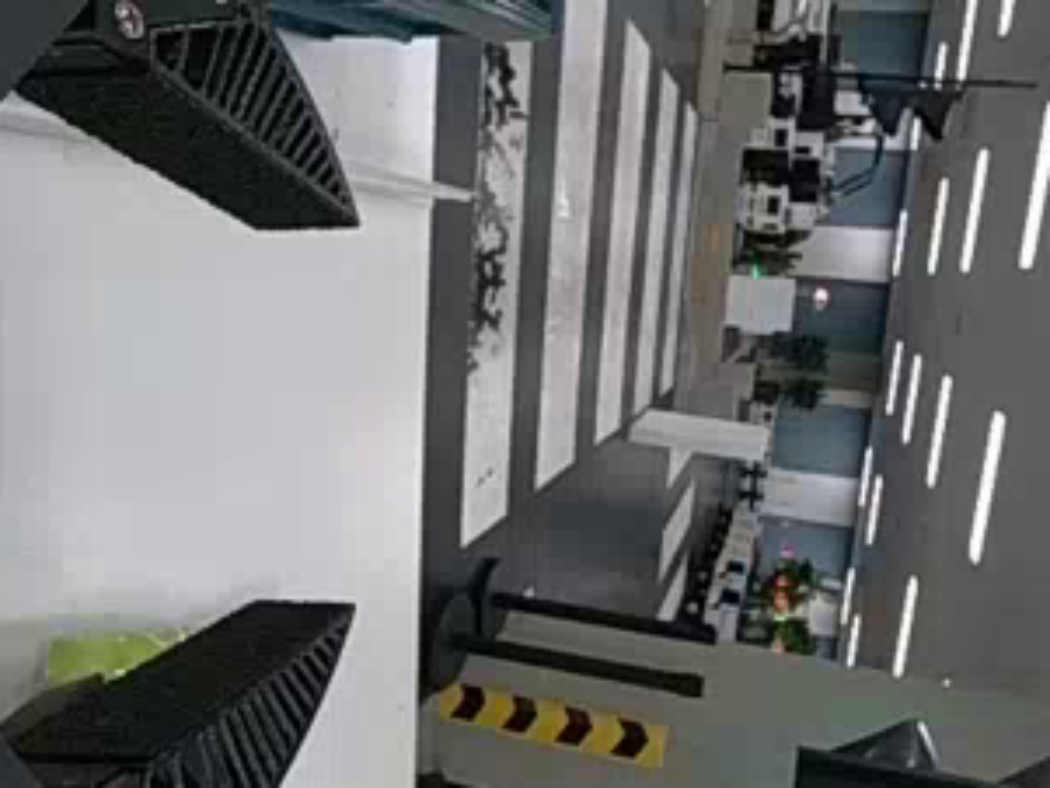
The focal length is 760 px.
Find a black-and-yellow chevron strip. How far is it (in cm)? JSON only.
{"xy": [545, 723], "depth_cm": 248.3}
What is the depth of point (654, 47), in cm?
438.9
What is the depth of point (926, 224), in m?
11.159
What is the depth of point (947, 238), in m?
9.211
